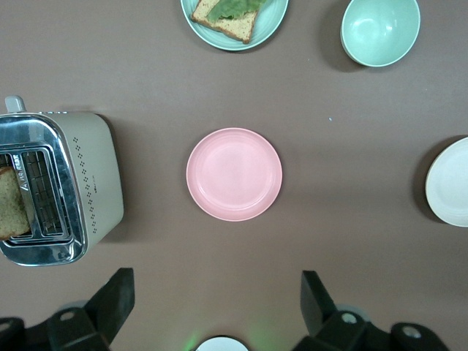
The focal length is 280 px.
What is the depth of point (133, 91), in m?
0.577
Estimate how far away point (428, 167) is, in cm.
60.2
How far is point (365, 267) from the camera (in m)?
0.658
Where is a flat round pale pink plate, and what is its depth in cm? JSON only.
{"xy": [234, 175], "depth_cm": 61.1}
